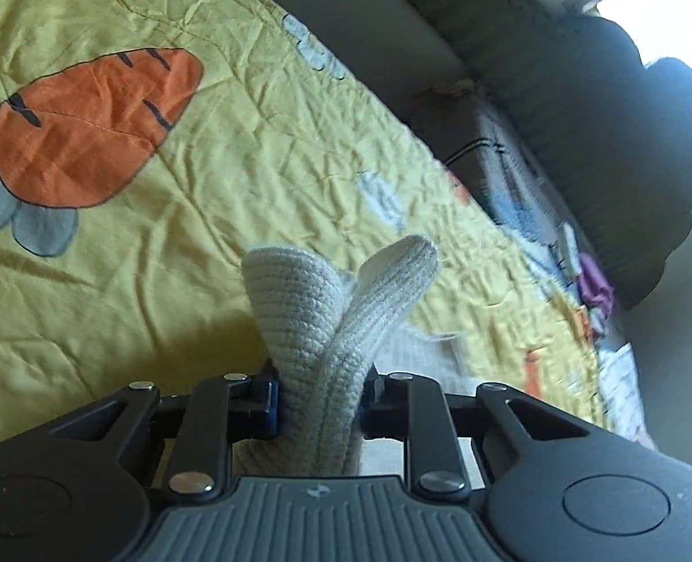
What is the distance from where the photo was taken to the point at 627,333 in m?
2.108

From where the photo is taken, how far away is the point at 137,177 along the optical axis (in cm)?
22.5

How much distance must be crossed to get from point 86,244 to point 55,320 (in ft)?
0.145

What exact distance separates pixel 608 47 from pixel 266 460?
1.494 meters

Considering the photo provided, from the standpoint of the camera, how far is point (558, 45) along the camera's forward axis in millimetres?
1072

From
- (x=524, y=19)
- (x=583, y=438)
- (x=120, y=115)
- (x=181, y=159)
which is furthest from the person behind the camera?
(x=524, y=19)

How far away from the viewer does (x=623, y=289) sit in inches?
78.76

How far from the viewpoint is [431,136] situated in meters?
1.155

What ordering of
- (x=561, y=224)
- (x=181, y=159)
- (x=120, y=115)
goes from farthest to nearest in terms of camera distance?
(x=561, y=224)
(x=181, y=159)
(x=120, y=115)

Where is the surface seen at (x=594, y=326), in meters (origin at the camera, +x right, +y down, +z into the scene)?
(0.760, 0.147, 1.147)

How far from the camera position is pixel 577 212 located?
162.7 centimetres

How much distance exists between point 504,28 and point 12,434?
1393 millimetres

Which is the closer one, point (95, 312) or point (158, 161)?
point (95, 312)

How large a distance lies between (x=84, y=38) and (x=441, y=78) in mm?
1237

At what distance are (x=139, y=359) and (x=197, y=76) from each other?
0.736 feet

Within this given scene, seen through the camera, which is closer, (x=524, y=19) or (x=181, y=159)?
(x=181, y=159)

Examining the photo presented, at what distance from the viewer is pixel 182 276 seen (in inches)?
9.06

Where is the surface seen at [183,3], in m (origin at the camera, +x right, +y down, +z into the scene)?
(-0.144, -0.251, 0.309)

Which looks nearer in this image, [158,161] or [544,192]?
[158,161]

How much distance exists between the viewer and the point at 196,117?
279mm

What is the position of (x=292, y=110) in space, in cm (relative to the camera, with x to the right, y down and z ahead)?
(-4.9, -15.8, 37.4)

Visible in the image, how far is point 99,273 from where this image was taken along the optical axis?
0.191 metres

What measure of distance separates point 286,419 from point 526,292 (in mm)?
662
